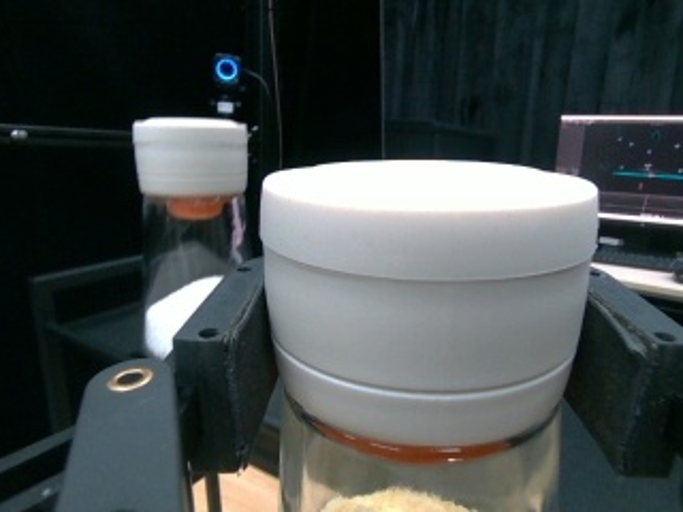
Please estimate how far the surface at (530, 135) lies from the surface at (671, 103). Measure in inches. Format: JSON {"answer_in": 22}
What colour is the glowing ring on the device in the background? The glowing ring is blue.
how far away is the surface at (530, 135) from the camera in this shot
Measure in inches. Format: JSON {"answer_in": 84}
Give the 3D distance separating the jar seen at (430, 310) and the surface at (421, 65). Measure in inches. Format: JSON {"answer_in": 102}
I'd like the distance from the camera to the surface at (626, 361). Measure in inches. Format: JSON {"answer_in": 3}
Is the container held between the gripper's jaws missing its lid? No, it has a lid.
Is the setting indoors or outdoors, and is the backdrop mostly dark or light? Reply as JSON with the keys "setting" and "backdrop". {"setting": "indoors", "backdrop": "dark"}
